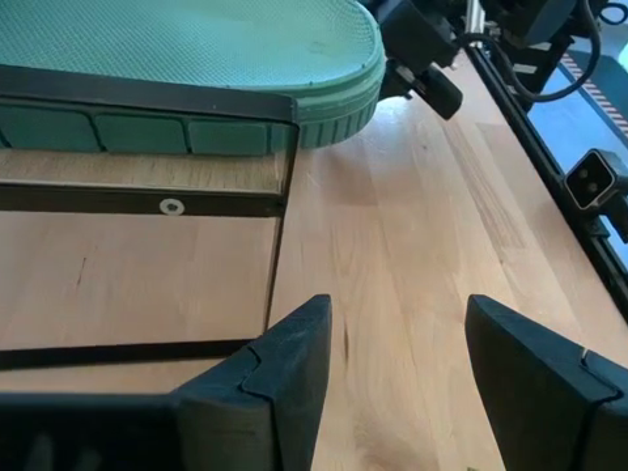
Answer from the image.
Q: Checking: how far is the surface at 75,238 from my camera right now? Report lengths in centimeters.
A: About 29.7 centimeters.
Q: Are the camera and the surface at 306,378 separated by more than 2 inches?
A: Yes.
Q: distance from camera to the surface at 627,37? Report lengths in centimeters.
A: About 261.1 centimeters.
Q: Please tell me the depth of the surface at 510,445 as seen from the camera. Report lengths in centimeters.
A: About 7.3 centimeters.
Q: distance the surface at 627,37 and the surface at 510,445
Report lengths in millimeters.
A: About 3519 millimeters.
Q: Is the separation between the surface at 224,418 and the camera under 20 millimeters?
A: No.
